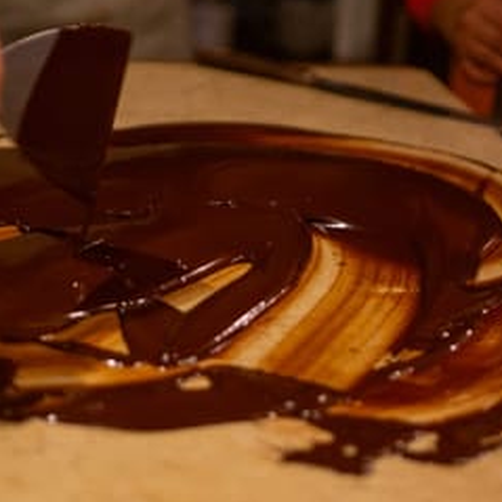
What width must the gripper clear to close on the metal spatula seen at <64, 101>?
around 0.10 m
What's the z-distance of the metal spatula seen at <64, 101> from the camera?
around 1.25 m
